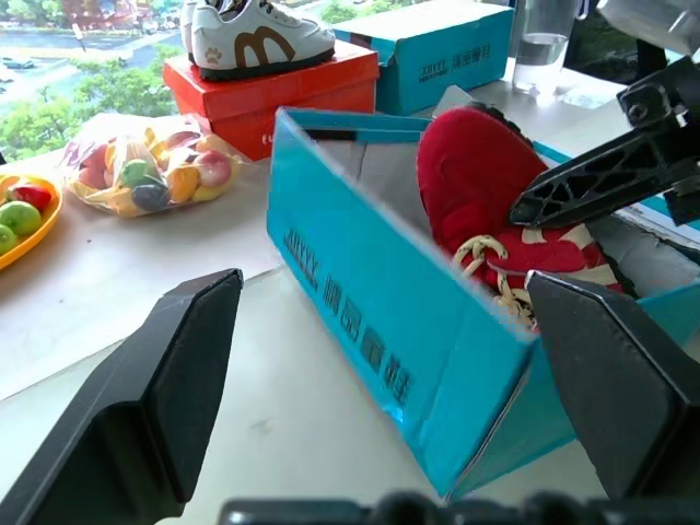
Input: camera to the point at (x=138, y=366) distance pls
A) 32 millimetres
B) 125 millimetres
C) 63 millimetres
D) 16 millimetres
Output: C)
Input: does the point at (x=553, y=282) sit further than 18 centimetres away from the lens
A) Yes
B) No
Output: B)
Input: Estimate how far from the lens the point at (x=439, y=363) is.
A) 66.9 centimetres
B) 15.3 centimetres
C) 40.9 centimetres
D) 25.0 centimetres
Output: B)
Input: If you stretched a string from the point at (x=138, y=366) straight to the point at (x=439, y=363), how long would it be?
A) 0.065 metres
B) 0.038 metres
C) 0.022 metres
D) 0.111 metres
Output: D)
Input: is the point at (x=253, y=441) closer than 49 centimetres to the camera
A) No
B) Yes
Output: B)
